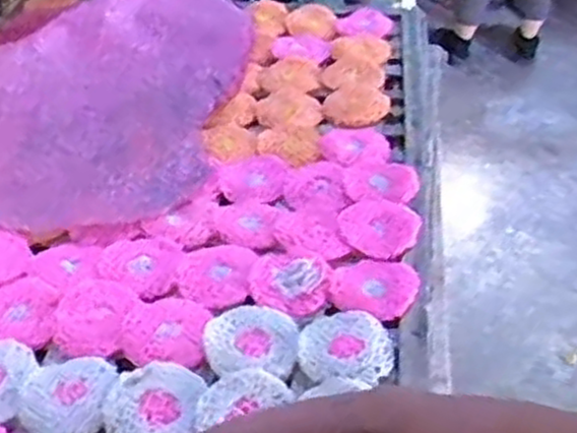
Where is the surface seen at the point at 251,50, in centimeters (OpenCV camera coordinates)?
(-4.8, -21.5, 104.3)

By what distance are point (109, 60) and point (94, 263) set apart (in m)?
0.366

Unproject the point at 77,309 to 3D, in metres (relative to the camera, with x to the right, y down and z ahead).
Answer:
(-0.177, 0.078, 0.684)

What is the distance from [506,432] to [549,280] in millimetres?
1742

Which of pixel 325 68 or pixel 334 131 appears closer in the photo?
pixel 334 131

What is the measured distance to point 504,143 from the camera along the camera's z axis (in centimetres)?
251.4

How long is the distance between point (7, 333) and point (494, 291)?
1.535m

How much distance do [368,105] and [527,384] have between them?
3.705ft

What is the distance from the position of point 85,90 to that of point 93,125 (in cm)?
6.9

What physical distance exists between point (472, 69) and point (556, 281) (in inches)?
39.07

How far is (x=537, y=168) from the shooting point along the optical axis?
7.922ft

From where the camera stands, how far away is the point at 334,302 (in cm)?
68.7

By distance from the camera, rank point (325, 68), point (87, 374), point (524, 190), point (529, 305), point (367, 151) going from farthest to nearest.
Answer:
point (524, 190), point (529, 305), point (325, 68), point (367, 151), point (87, 374)

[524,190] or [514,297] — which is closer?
[514,297]

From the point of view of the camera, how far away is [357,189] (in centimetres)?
81.5

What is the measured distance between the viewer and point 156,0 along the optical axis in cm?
113.0

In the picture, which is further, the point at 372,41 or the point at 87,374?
the point at 372,41

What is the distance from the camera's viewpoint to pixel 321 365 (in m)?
0.635

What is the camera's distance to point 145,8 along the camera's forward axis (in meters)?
1.103

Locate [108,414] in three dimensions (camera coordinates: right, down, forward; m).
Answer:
(-0.135, 0.148, 0.609)

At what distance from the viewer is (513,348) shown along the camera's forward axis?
1.887 meters

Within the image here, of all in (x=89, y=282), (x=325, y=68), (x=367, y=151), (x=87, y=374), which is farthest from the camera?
(x=325, y=68)

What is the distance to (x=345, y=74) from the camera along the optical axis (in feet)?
3.260
